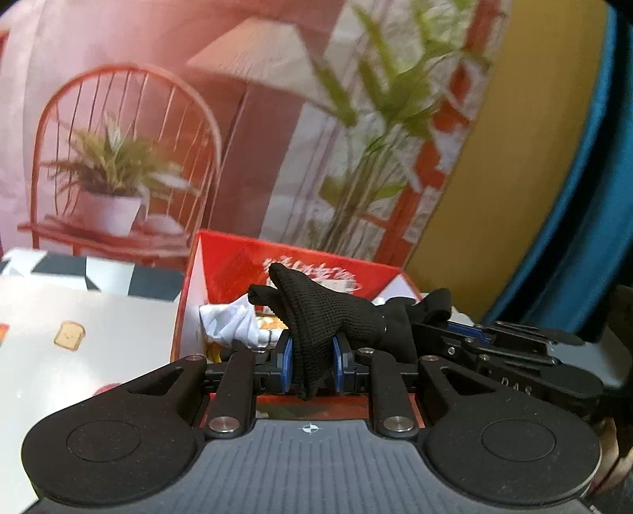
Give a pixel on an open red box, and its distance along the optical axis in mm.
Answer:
(237,265), 379 mm

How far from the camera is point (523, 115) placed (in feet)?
1.668

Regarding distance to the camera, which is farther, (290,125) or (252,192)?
(252,192)

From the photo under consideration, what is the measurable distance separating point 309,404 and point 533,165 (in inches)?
29.02

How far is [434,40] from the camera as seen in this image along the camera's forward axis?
437mm

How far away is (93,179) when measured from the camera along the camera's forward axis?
17.10 inches

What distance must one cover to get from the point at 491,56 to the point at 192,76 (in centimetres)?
65.9

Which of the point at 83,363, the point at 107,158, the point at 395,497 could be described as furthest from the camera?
the point at 107,158

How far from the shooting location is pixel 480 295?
0.720 meters

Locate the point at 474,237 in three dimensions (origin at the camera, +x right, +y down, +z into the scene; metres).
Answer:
(0.420, -0.074, 0.674)

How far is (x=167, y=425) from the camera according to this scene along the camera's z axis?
55mm

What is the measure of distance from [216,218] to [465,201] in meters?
0.582

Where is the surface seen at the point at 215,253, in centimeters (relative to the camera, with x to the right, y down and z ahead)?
(-12.1, -1.7, 36.2)

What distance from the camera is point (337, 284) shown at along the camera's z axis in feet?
1.406

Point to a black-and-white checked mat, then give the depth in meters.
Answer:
(150, 277), 0.432 meters

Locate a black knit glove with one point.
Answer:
[325, 312]

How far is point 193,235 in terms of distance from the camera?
1.894 ft

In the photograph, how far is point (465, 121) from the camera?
56.2 centimetres

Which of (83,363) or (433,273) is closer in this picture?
(83,363)

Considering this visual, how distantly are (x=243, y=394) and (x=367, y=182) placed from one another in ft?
1.934
